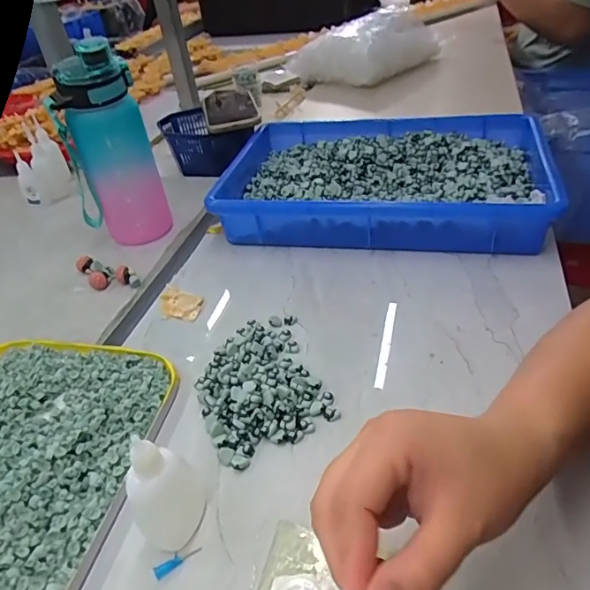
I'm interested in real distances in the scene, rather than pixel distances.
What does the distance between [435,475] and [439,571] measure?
3.5 cm

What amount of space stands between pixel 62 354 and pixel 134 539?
8.27 inches

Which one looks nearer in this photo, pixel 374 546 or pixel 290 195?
pixel 374 546

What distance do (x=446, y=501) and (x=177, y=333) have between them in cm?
32.5

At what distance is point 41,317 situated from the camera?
20.71 inches

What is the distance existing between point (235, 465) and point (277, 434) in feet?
0.121

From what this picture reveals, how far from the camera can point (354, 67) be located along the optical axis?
1003 millimetres

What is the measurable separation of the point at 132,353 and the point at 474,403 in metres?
0.291

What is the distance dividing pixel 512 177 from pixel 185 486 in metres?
0.475

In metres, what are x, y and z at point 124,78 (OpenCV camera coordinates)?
(-0.182, -0.232, 0.527)

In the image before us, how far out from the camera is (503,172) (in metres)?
0.559

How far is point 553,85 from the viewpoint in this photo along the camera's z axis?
120.8cm

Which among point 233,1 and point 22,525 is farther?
point 233,1

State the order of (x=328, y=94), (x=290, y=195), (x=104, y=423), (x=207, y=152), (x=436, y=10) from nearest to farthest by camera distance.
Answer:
(x=104, y=423) → (x=290, y=195) → (x=207, y=152) → (x=328, y=94) → (x=436, y=10)

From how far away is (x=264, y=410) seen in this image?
37.3cm

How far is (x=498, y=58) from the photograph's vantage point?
1181 millimetres

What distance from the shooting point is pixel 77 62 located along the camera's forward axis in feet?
1.645

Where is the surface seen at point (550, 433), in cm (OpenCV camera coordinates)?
(12.5, 6.8, 24.1)

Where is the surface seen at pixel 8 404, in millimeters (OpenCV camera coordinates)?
(-232, 88, 399)

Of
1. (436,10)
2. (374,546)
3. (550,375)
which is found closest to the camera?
(374,546)

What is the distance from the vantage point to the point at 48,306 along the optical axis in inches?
21.16

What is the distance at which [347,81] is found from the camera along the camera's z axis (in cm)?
103.6

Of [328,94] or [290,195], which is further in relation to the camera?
[328,94]
